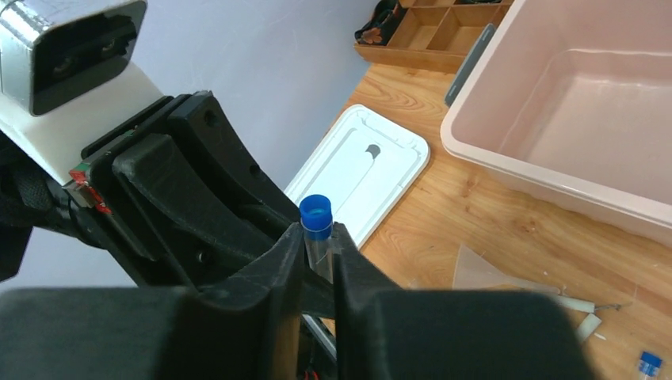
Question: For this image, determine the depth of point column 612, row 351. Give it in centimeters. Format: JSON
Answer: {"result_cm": 30.9}

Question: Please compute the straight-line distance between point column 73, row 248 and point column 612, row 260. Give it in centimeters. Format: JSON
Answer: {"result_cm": 74.5}

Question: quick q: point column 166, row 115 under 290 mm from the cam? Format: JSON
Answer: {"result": true}

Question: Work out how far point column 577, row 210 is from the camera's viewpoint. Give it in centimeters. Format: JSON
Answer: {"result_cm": 35.1}

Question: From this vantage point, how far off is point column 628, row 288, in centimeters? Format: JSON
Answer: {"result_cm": 31.9}

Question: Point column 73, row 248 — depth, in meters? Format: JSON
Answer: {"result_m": 0.561}

